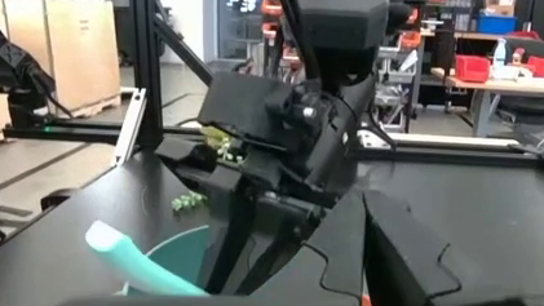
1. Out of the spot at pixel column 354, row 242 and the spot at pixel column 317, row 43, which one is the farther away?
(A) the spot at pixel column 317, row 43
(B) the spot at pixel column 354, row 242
(A) the spot at pixel column 317, row 43
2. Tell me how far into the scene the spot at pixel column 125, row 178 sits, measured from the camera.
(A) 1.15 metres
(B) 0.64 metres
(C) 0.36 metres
(B) 0.64 metres
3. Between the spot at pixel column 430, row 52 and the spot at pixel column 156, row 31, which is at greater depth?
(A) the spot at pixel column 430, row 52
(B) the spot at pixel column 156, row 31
(A) the spot at pixel column 430, row 52
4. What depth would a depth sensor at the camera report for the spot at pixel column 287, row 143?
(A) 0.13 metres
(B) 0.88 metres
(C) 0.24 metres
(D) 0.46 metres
(C) 0.24 metres
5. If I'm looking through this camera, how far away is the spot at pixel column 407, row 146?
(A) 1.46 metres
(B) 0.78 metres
(B) 0.78 metres
